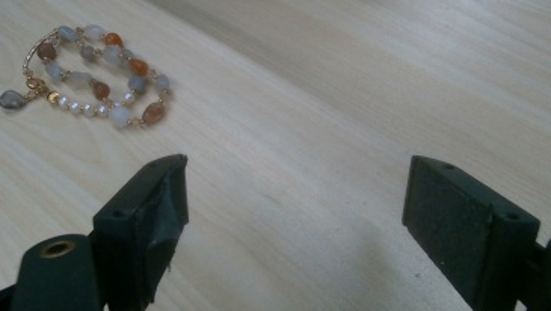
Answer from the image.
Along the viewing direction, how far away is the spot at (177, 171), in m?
0.087 metres
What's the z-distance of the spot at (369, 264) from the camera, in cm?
11.7 centimetres
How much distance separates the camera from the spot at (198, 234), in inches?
4.9 inches
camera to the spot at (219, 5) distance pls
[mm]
181 millimetres
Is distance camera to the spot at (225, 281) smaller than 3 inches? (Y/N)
N
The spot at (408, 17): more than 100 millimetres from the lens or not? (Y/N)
Y
